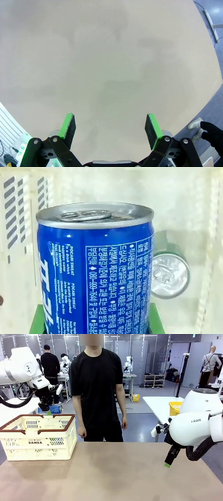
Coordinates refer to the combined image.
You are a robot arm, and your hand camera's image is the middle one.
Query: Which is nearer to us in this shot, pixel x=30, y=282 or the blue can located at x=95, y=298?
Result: The blue can located at x=95, y=298
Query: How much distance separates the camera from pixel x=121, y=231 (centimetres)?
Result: Approx. 9.8 cm
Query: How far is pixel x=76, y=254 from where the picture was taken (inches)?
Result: Approx. 3.8 in
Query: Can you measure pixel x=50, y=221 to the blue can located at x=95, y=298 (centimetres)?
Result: Approx. 3.4 cm
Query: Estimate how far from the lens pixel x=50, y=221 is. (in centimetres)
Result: Approx. 9.9 cm
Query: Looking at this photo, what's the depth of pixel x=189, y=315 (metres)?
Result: Approx. 0.428 m
